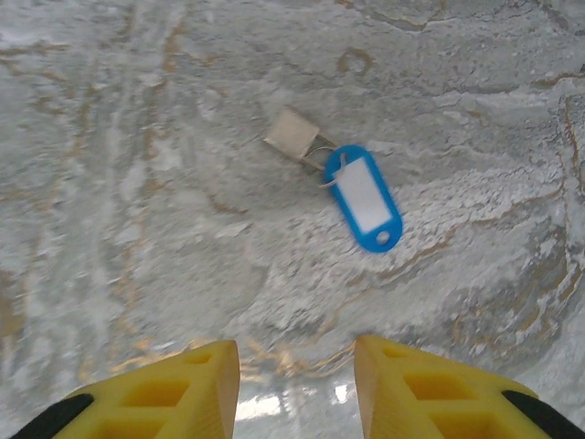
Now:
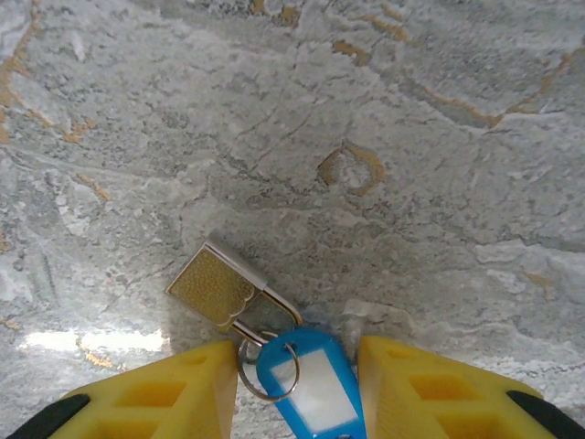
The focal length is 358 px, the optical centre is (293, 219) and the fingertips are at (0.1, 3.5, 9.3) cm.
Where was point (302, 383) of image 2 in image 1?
[351, 186]
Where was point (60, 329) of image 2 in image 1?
[197, 187]
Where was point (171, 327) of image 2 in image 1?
[264, 175]
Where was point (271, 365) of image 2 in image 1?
[331, 171]
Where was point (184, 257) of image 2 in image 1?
[270, 126]
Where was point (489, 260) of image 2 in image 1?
[442, 105]
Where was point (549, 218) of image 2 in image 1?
[468, 75]
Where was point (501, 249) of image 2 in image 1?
[447, 97]
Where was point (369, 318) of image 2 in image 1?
[383, 152]
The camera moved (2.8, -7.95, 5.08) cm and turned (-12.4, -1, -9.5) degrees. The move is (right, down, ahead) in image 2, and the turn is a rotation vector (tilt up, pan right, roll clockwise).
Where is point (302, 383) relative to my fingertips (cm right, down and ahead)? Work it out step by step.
Same point in image 1: (351, 186)
Lens distortion: small
With the camera's turn undone = (351, 186) rotated by (12.4, 1, 9.5) degrees = (371, 116)
Shift in y = 116 - 383 = -267 px
Pixels from centre = 116 - 219 = -103 px
Depth = (focal length × move down - pixels from centre × move ahead) / shift = (358 × (-7.95) - (-103) × 5.08) / (-267) = (-2846.1 - (-523.24)) / (-267) = -2322.86 / (-267) = 8.7 cm
Right of the camera = (x - centre x) × depth / focal length = (302 - 293) × 8.7 / 358 = 0.2 cm
Down from the camera = (y - centre y) × depth / focal length = (383 - 219) × 8.7 / 358 = 4.0 cm
Offset = (right, down, depth) - fingertips = (0.2, 4.0, 8.7) - (0.1, 3.5, 9.3) = (0.1, 0.5, -0.6) cm
If I closed now, would that point be between the fingertips? yes
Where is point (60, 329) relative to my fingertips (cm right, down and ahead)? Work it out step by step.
Same point in image 1: (197, 187)
Lens distortion: small
With the camera's turn undone = (197, 187) rotated by (12.4, 1, 9.5) degrees = (213, 91)
Shift in y = 91 - 329 = -238 px
Pixels from centre = 91 - 219 = -128 px
Depth = (focal length × move down - pixels from centre × move ahead) / shift = (358 × (-7.95) - (-128) × 5.08) / (-238) = (-2846.1 - (-650.24)) / (-238) = -2195.86 / (-238) = 9.2 cm
Right of the camera = (x - centre x) × depth / focal length = (60 - 293) × 9.2 / 358 = -6.0 cm
Down from the camera = (y - centre y) × depth / focal length = (329 - 219) × 9.2 / 358 = 2.8 cm
Offset = (right, down, depth) - fingertips = (-6.0, 2.8, 9.2) - (0.1, 3.5, 9.3) = (-6.1, -0.7, -0.1) cm
If I closed now, would that point be between the fingertips? no
